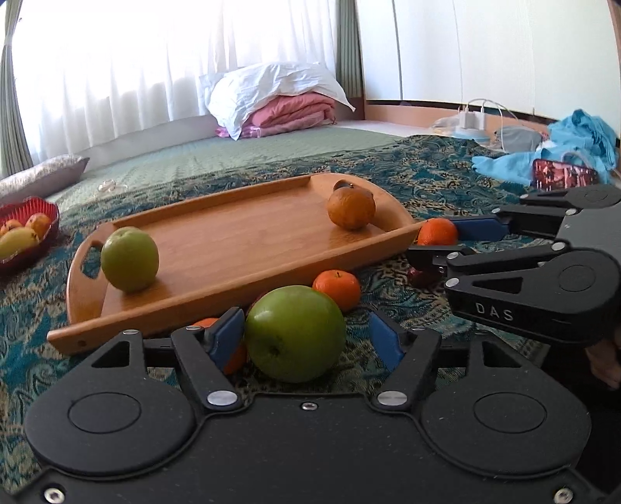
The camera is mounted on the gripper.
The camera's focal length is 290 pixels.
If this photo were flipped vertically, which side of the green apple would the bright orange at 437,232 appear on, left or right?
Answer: right
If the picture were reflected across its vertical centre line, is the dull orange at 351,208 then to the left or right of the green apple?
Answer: left
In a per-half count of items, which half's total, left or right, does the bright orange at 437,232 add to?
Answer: right
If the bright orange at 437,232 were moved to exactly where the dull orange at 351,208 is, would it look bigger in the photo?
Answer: no
